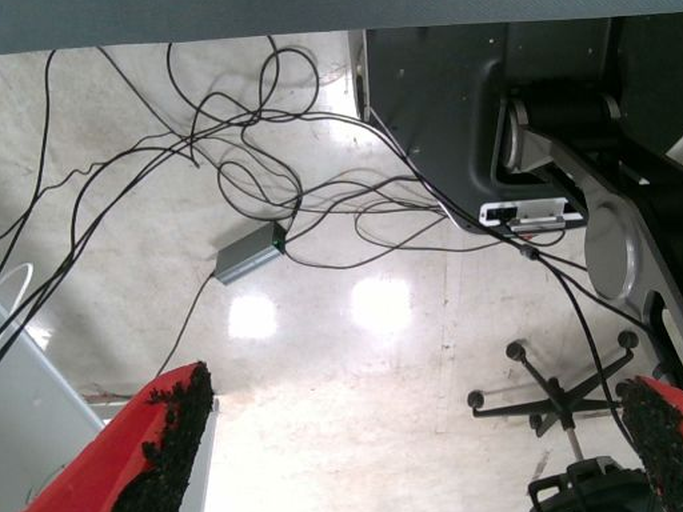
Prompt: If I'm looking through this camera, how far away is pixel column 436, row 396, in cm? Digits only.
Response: 209.7

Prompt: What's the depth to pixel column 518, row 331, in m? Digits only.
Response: 1.807

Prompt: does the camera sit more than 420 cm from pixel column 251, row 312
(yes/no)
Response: no

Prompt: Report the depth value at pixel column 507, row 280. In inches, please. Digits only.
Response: 63.7

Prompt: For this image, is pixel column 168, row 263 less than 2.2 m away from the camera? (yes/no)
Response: yes

